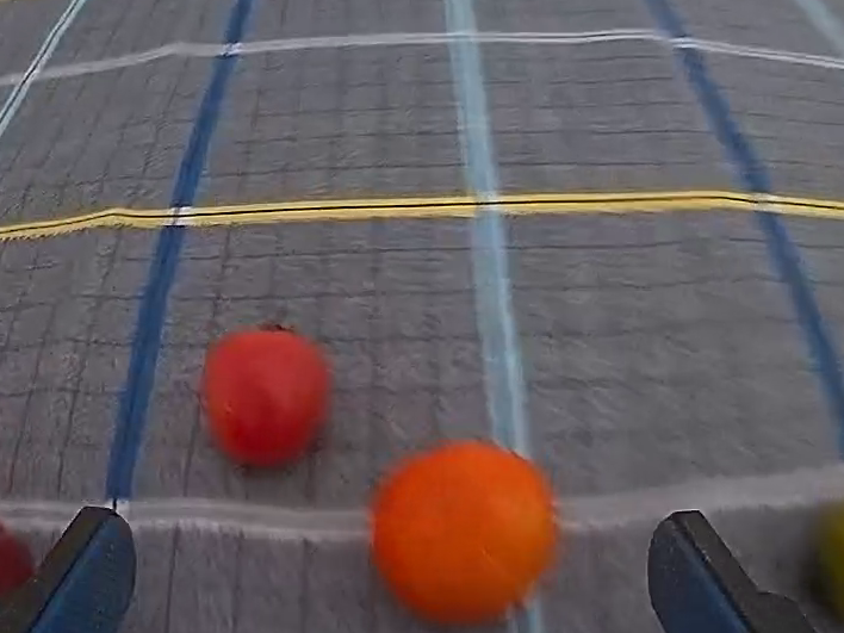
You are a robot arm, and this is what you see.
Input: Identify whichever of the round orange fruit and the grey plaid cloth lies farther from the camera.
Output: That's the grey plaid cloth.
Input: What gripper opening do I need for the round orange fruit?
Output: Looks like 4.0 centimeters.
